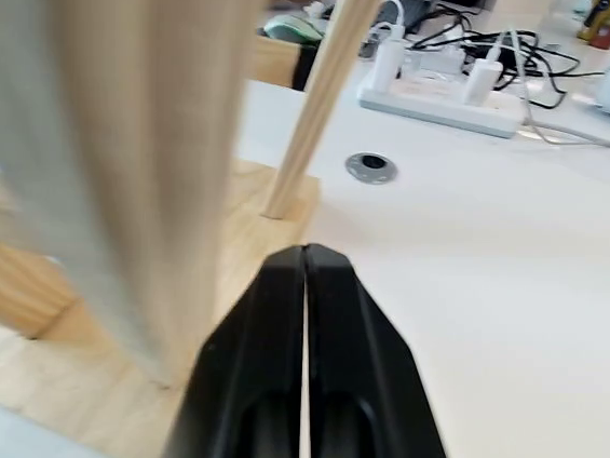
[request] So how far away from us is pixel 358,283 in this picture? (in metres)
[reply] Maybe 0.076 m.
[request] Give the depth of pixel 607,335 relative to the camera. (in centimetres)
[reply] Maybe 23.2 cm.
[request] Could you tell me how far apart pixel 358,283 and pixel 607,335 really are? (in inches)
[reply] roughly 10.4 in
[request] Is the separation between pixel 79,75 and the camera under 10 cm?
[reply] yes
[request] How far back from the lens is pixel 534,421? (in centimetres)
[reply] 18.6 cm, roughly.
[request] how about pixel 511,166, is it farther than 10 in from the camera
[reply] yes
